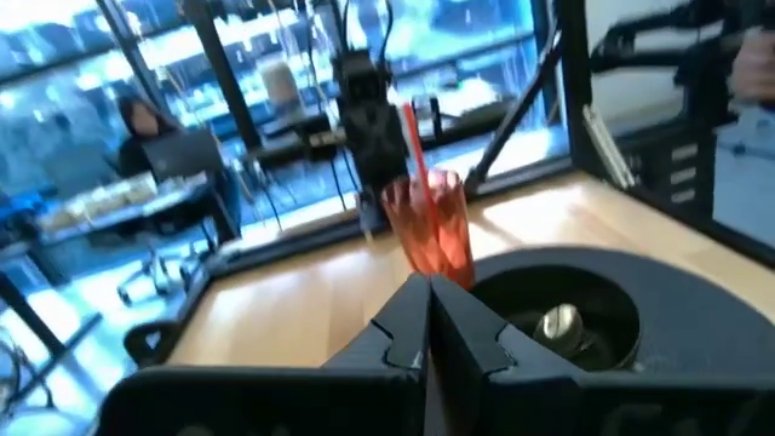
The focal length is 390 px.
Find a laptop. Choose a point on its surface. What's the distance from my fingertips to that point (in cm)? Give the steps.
Where the fingertips would meet: pixel (427, 290), depth ≈ 11.0 cm
Laptop: pixel (184, 155), depth ≈ 214.9 cm
Forward = object depth - fingertip depth = 214.9 - 11.0 = 203.9 cm
Right of the fingertips ≈ -114.9 cm
Down from the fingertips ≈ -38.5 cm
Distance = √(forward² + right² + down²) = √(203.9² + (-114.9)² + (-38.5)²) = 237.2 cm
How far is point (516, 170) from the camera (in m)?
0.760
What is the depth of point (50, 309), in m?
3.097
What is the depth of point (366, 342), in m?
0.066
